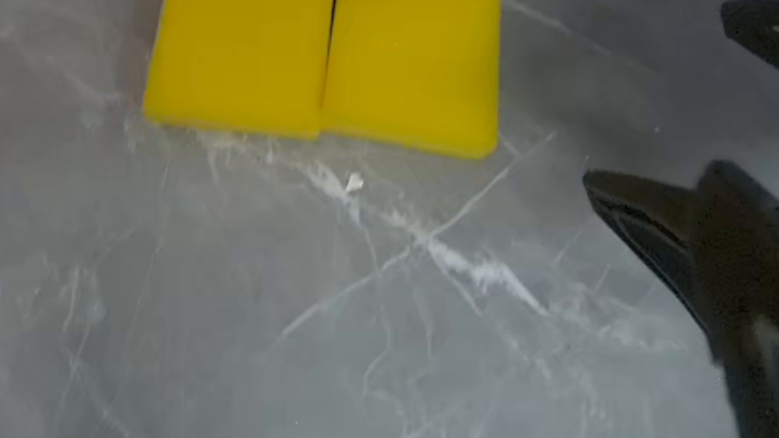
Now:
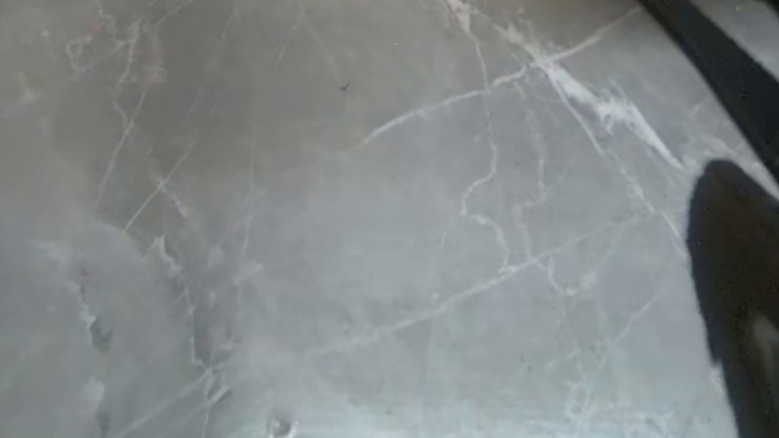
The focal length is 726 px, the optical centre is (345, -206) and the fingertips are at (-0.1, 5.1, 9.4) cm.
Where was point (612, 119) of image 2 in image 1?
[486, 281]
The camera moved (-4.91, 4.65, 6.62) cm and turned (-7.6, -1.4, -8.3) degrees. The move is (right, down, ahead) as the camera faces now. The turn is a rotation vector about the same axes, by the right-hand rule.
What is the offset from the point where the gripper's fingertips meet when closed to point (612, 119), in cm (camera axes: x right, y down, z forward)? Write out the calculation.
In image 1: (486, 281)
Lens distortion: small
Without the rotation = (486, 281) rotated by (7.6, 1.4, 8.3) degrees = (433, 169)
Parallax in x = 433 - 612 = -179 px
Pixels from centre = 433 - 345 = 88 px
Depth = (focal length * move right - pixels from centre * move ahead) / parallax = (726 * (-4.91) - 88 * 6.62) / (-179) = (-3564.66 - 582.56) / (-179) = -4147.22 / (-179) = 23.2 cm
Right of the camera ~ 8.5 cm
Down from the camera ~ 9.7 cm
From the fingertips = (right, down, depth) - fingertips = (8.5, 9.7, 23.2) - (-0.1, 5.1, 9.4) = (8.6, 4.6, 13.8) cm
Would closing now pinch that exact spot? no
